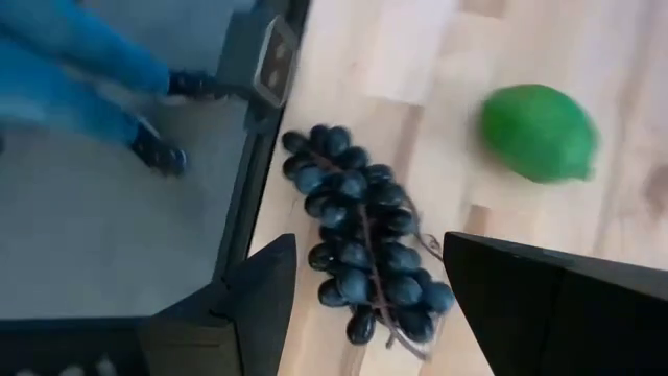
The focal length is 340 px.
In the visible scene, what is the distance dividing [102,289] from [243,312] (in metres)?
0.96

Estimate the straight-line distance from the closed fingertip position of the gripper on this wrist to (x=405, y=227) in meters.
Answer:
0.09

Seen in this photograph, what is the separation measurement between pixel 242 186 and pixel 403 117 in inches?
4.82

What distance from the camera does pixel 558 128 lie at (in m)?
0.18

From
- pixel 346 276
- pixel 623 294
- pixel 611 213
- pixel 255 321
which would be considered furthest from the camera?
pixel 611 213

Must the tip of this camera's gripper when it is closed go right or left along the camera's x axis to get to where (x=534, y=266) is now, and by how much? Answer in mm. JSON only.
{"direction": "right", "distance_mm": 30}

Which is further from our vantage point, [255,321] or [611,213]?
[611,213]

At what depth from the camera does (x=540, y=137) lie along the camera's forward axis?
7.18 inches

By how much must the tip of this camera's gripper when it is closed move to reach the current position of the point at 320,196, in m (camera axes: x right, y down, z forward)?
(-0.022, -0.014, 0.100)

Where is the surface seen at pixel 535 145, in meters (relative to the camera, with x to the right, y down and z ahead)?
(0.107, -0.024, 0.184)

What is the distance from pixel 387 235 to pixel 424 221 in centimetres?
4.1

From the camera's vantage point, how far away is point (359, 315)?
0.20m

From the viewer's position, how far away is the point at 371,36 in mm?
235

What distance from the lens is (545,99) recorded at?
0.599 ft

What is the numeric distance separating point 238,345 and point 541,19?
26.5cm

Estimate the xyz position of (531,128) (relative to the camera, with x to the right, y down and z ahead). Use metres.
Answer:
(0.104, -0.032, 0.183)

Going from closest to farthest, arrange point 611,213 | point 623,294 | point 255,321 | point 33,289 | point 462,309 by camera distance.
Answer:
point 623,294 → point 255,321 → point 462,309 → point 611,213 → point 33,289

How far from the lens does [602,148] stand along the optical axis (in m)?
0.22

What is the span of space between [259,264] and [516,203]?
19.5 centimetres

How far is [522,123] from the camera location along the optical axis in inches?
7.22

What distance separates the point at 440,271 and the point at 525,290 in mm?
165

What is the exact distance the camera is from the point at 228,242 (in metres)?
0.24

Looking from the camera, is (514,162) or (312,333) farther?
(312,333)

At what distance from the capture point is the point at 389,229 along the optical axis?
19.8 cm

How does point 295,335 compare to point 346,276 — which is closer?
point 346,276

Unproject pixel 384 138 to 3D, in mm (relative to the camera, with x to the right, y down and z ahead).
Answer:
(30, -34, 232)

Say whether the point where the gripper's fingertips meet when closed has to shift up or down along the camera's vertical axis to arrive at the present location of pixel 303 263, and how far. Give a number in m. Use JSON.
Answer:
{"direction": "down", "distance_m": 0.033}
